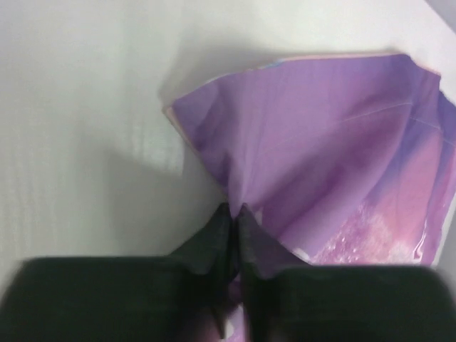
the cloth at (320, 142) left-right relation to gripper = Right
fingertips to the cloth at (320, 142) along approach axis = 2.0 inches
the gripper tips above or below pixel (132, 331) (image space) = Above
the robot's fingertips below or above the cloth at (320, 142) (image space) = Below
